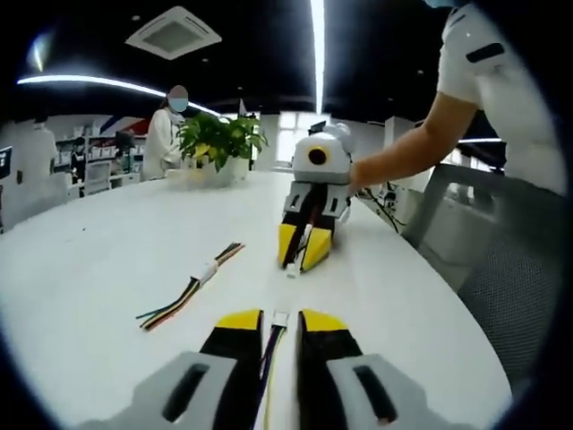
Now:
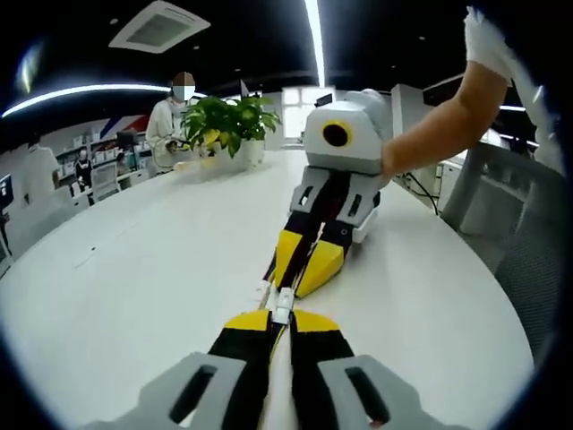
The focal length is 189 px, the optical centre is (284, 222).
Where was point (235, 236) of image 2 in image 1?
[204, 232]
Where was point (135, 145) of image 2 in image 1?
[131, 147]
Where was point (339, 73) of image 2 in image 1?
[337, 101]
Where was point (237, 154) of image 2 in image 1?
[223, 169]
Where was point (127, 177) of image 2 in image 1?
[119, 178]
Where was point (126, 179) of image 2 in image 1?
[118, 180]
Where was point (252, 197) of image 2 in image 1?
[228, 206]
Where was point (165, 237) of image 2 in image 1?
[148, 227]
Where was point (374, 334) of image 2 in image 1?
[296, 308]
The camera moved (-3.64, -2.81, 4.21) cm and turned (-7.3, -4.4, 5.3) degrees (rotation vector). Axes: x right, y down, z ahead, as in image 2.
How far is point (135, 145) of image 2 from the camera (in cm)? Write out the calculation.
Same point in image 1: (131, 147)
Lens distortion: too large to triangulate
Depth ≈ 292.6 cm
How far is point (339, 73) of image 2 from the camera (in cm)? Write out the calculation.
Same point in image 1: (337, 101)
Lens distortion: too large to triangulate
Depth ≈ 352.5 cm
